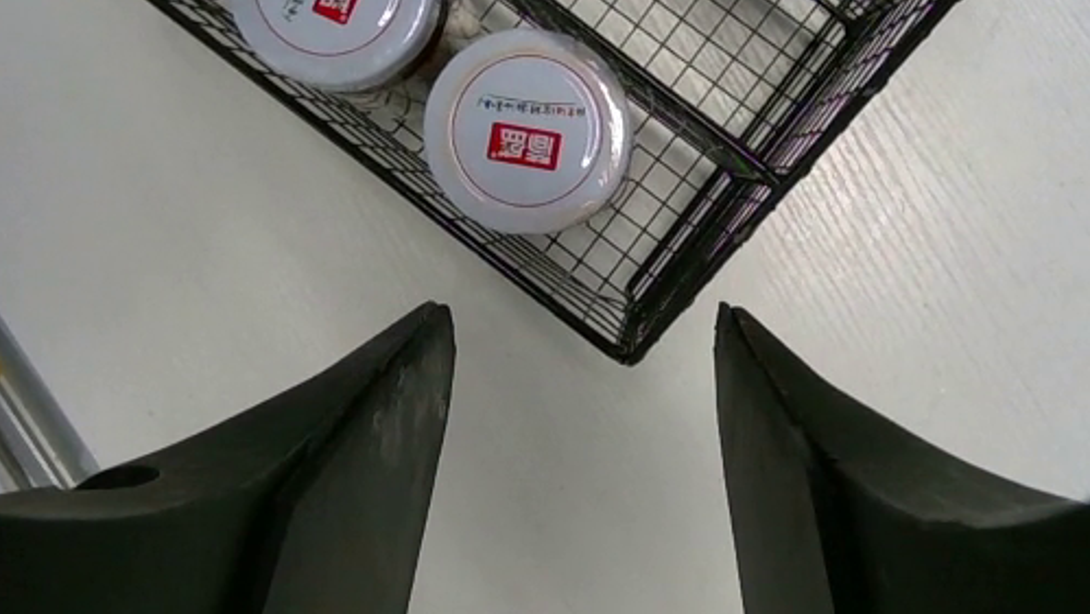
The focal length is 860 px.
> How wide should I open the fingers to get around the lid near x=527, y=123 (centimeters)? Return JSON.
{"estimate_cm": 6.0}
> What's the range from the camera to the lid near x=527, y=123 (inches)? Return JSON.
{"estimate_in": 9.8}
